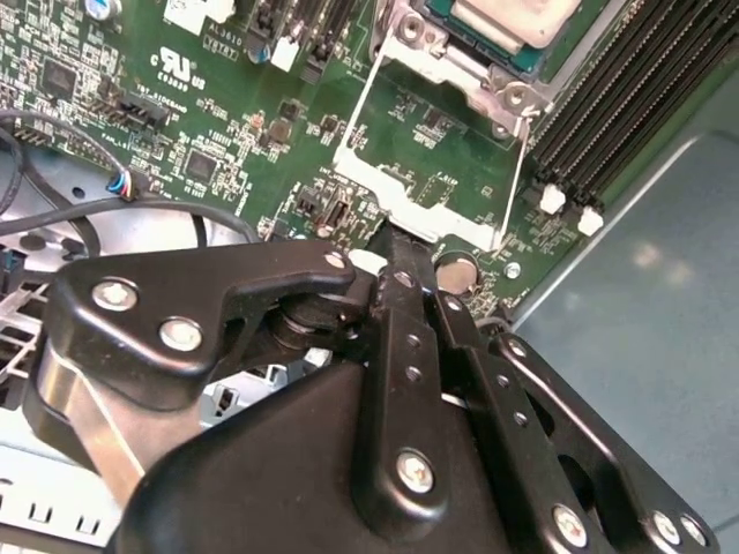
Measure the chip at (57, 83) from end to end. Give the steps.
Actual size ≈ 1.3 cm
Edges: (54, 97), (62, 65)
Apparent size = sqrt((62 - 54)^2 + (97 - 65)^2) = 33 px
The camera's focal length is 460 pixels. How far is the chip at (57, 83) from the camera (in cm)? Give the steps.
Distance from the camera = focal length * actual size / apparent size = 460 * 1.3 / 33 = 18.1 cm
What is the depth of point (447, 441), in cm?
7.0
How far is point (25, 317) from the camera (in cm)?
19.3
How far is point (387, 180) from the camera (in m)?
0.19
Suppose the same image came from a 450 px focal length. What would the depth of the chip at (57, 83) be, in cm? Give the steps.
Distance from the camera = focal length * actual size / apparent size = 450 * 1.3 / 33 = 17.7 cm
